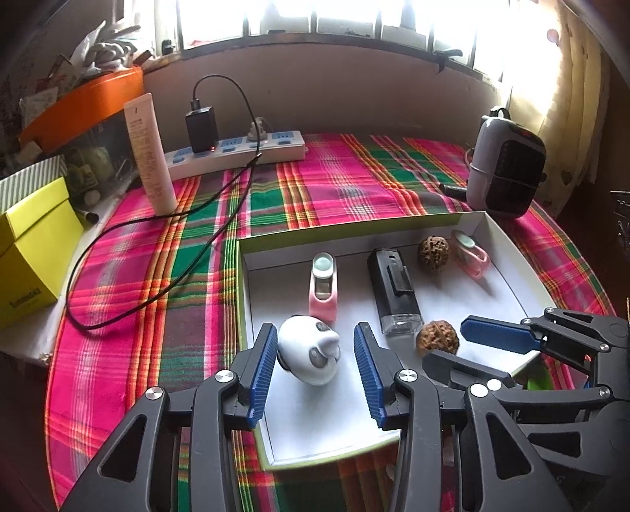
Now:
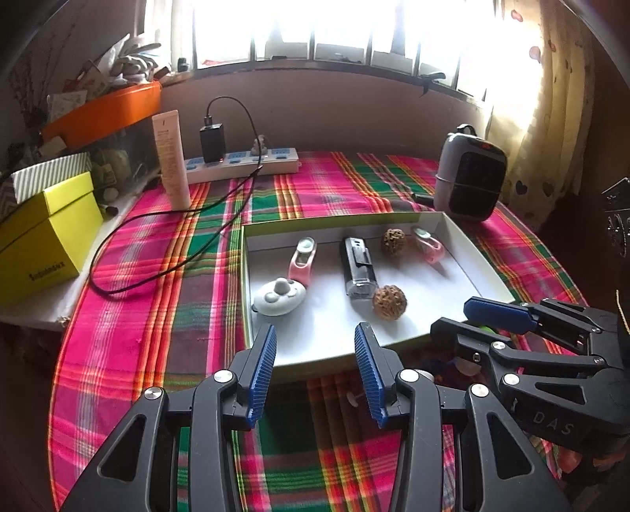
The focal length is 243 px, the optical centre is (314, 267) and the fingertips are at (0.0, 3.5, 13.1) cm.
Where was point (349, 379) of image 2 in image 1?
[389, 453]
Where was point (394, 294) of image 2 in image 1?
[446, 335]
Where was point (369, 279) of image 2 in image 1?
[413, 313]
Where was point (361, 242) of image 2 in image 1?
[397, 257]
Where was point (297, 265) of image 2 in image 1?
[317, 298]
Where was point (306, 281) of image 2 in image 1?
[332, 319]
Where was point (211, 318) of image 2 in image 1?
[205, 371]
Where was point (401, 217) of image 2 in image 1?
[438, 219]
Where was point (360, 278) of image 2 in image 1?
[401, 313]
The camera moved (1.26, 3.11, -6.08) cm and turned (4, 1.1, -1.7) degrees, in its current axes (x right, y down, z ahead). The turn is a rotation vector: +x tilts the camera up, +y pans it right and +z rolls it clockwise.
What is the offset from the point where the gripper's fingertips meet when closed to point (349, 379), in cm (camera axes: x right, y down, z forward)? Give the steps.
Same point in image 1: (389, 453)
Lens distortion: too large to triangulate
Estimated depth ≈ 16.2 cm
Right of the camera ≈ 2.5 cm
Down from the camera ≈ 8.1 cm
From the fingertips = (right, down, depth) - fingertips = (2.5, 8.1, 16.2) - (0.0, 3.5, 13.1) = (2.5, 4.6, 3.1) cm
Would closing now pinch that exact spot? no
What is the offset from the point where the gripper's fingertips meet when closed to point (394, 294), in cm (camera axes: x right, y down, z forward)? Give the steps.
Same point in image 1: (446, 335)
Lens distortion: too large to triangulate
Estimated depth ≈ 19.0 cm
Right of the camera ≈ 6.5 cm
Down from the camera ≈ 2.2 cm
From the fingertips = (right, down, depth) - fingertips = (6.5, 2.2, 19.0) - (0.0, 3.5, 13.1) = (6.5, -1.3, 5.9) cm
Would closing now pinch that exact spot? no
